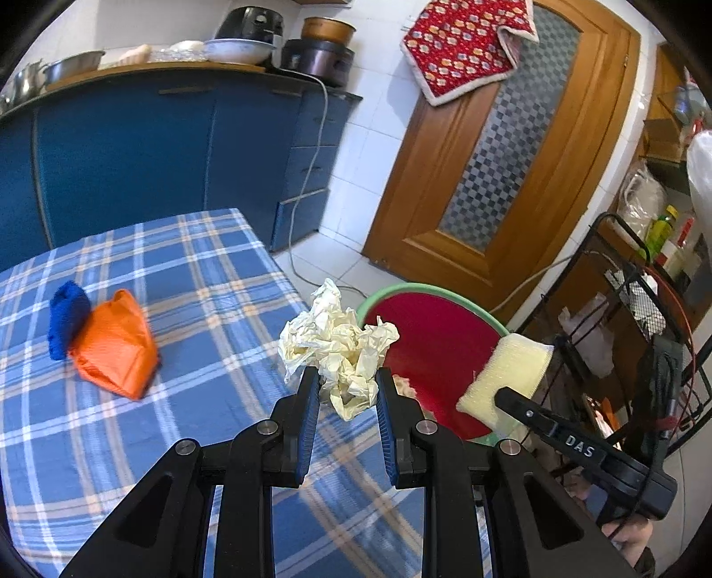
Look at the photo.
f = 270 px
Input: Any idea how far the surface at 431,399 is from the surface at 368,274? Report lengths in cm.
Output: Approximately 91.9cm
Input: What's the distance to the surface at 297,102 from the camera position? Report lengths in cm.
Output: Approximately 75.0cm
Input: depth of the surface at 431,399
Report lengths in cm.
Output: Approximately 50.6cm
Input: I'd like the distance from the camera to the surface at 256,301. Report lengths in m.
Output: Approximately 0.262m
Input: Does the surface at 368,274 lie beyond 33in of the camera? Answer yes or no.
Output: Yes
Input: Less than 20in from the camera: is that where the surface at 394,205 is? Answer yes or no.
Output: No
